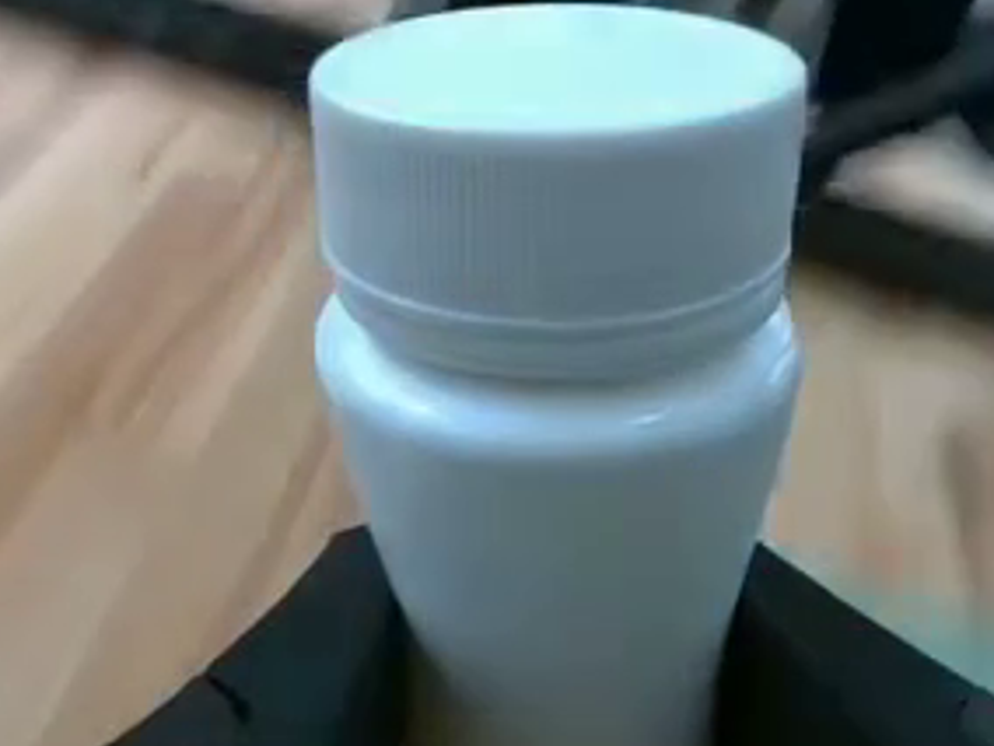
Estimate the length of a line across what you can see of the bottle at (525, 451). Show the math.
Physical size ≈ 3.2 cm
Endpoints: (344, 451), (782, 451)
Apparent size = 782 − 344 = 438 px
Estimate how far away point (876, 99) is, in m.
0.57
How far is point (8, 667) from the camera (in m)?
0.35
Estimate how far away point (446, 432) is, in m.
0.08
